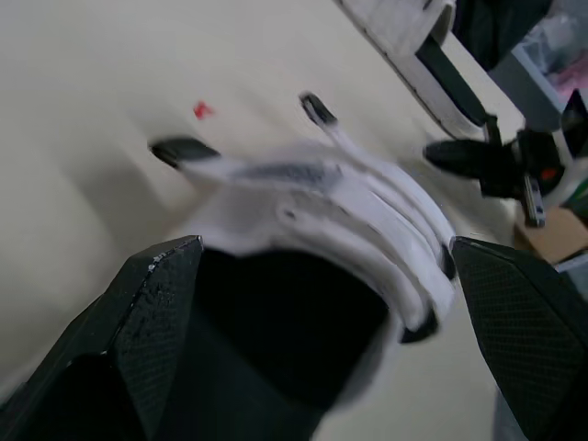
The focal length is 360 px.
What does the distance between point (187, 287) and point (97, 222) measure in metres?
0.07

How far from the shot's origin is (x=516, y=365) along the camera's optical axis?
2.84 inches

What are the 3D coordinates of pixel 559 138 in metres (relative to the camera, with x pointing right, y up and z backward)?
(0.201, 0.064, -0.272)

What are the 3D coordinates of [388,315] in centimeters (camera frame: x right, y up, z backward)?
(3.1, -3.1, -12.0)

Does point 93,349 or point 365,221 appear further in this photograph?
point 365,221

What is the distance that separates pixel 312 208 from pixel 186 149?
5.8cm

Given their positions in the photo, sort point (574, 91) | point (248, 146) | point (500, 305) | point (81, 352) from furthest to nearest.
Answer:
point (574, 91) → point (248, 146) → point (500, 305) → point (81, 352)

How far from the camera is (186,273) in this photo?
3.51 inches

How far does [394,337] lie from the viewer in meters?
0.12

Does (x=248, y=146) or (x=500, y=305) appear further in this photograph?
(x=248, y=146)

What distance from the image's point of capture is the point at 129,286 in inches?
2.63

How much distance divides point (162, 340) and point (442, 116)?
0.39 metres

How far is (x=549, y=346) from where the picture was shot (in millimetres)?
63

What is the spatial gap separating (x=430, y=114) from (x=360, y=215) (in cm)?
32.9

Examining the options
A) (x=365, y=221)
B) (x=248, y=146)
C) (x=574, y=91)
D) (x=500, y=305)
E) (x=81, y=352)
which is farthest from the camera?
(x=574, y=91)

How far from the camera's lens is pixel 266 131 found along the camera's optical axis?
0.22 meters

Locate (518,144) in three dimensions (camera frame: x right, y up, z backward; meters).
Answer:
(0.181, 0.063, -0.290)

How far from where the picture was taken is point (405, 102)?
368mm

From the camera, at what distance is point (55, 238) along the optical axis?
0.13 m

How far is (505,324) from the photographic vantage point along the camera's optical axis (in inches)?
3.00

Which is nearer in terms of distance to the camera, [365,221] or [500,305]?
[500,305]

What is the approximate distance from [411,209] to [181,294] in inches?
3.35

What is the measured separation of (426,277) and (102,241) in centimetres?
11.7
